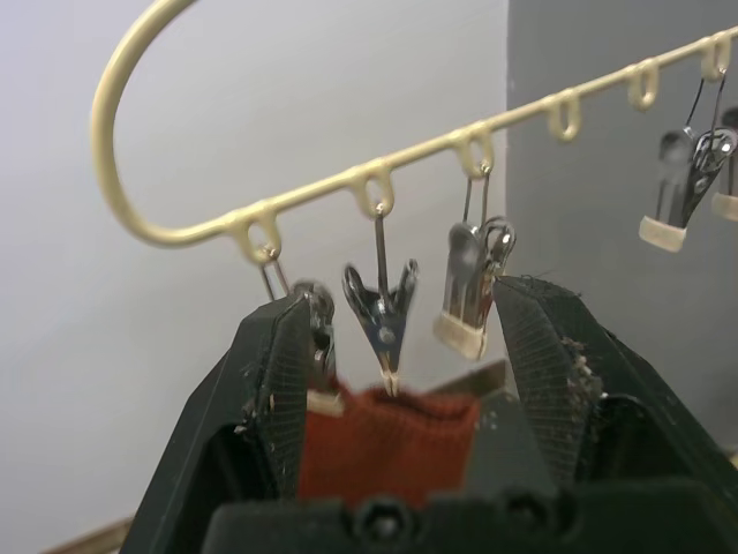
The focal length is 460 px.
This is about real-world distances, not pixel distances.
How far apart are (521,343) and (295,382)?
0.044 metres

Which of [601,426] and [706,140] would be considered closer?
[601,426]

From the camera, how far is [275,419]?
0.072 metres

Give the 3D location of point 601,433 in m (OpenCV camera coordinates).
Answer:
(0.034, 0.024, 0.067)

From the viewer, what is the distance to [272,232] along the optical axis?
0.166m

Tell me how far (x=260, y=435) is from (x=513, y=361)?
0.181ft

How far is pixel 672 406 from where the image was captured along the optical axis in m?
0.064

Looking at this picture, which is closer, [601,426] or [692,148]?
[601,426]

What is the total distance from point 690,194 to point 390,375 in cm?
15.6

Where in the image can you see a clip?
(384, 309)

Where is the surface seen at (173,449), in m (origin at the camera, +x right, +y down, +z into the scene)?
(-0.028, 0.025, 0.063)

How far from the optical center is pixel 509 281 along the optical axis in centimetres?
10.1

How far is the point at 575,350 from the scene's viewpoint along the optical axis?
0.237 ft

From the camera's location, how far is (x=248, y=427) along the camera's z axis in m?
0.065

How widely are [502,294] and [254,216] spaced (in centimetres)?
9.3

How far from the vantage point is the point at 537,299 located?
0.279 ft

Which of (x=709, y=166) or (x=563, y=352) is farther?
(x=709, y=166)

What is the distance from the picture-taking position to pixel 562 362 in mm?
73
